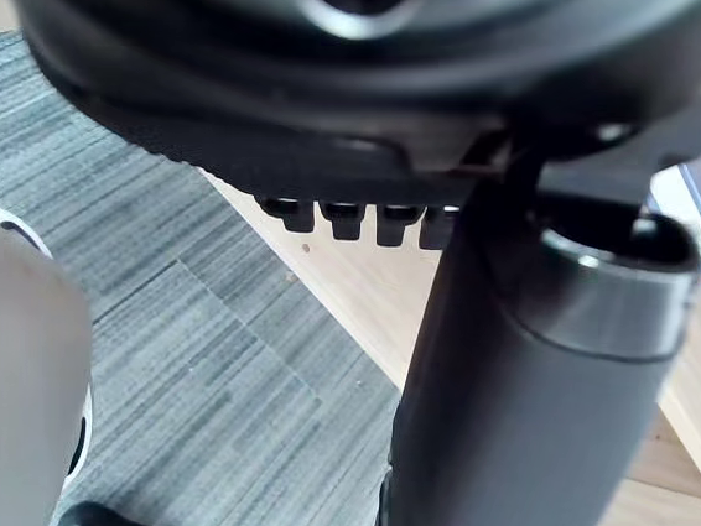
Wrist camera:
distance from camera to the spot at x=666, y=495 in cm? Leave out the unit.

35.0

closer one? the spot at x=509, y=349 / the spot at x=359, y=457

spot at x=509, y=349

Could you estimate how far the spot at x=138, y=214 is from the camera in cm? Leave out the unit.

55.1

